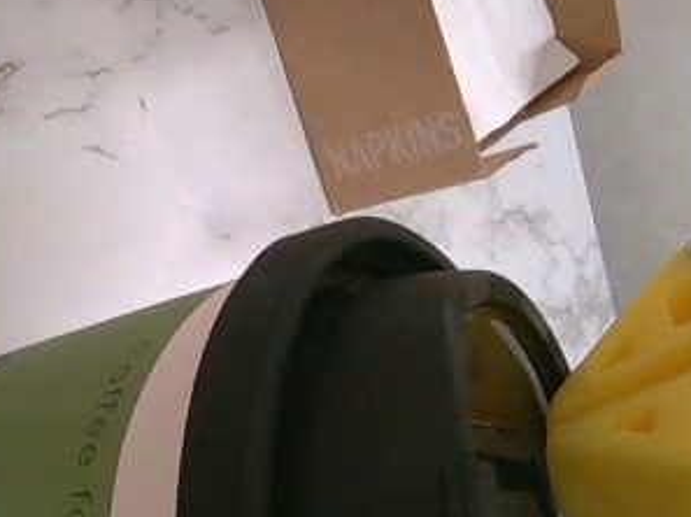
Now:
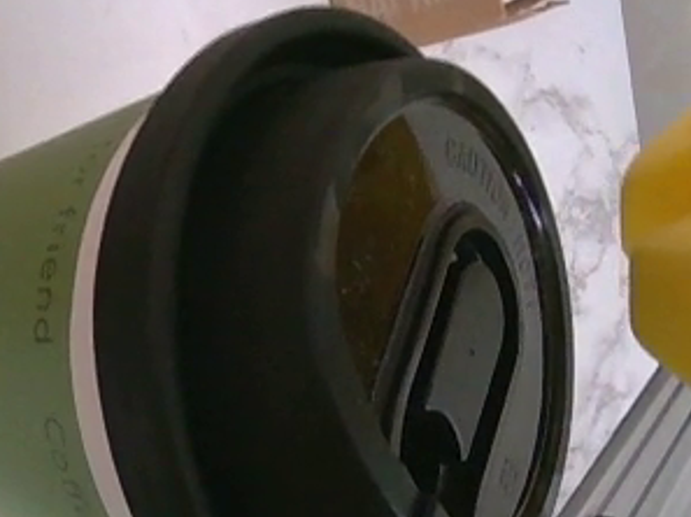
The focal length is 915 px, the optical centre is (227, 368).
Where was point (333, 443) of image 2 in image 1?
moved
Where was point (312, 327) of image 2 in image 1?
moved
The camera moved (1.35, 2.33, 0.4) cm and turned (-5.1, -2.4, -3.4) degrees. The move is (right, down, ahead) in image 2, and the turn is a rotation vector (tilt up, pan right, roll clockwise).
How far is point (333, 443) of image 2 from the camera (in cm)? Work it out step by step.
In image 1: it moved, so can't triangulate
Depth by eye ≈ 9.1 cm
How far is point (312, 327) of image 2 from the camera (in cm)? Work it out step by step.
In image 1: it moved, so can't triangulate
Depth by eye ≈ 9.1 cm
